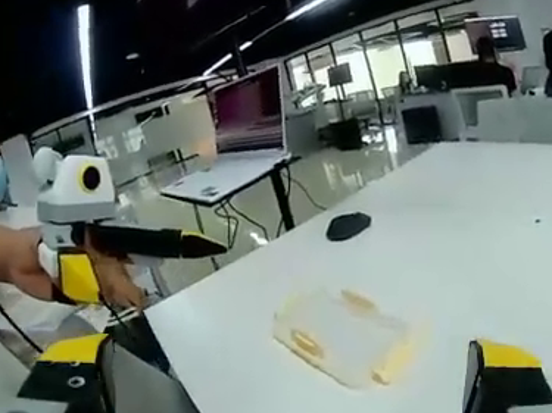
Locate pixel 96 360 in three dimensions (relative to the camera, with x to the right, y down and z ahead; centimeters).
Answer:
(-5.9, 5.2, 8.1)

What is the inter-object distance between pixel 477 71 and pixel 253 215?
2.57 metres

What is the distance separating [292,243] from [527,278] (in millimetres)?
471

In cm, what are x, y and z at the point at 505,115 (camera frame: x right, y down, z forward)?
(87.6, -33.8, 90.7)

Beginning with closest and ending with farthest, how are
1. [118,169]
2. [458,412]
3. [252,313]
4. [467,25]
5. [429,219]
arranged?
[458,412], [252,313], [429,219], [467,25], [118,169]

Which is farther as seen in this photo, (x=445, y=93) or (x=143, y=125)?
(x=143, y=125)

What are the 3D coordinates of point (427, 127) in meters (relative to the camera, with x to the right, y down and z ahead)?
(2.253, -1.165, 4.107)

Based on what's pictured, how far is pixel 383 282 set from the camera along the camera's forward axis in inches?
17.59

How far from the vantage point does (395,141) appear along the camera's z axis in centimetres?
490.8

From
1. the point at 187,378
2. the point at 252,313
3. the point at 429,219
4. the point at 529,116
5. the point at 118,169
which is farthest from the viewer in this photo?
the point at 118,169

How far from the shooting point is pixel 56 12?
6.590 feet

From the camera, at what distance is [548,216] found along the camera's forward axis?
16.64 inches

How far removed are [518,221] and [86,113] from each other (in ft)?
21.27

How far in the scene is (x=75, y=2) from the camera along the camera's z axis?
6.314 feet

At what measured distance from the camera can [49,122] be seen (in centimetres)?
476.7

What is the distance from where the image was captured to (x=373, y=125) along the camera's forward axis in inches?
212.60

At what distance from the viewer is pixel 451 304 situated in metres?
0.35

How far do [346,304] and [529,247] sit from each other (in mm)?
320

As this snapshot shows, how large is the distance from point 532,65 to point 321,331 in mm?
5021

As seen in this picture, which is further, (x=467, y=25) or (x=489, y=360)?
(x=467, y=25)

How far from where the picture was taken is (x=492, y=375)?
2.60 inches

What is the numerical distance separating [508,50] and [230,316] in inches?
128.13

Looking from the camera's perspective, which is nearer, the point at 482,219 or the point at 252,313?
the point at 252,313
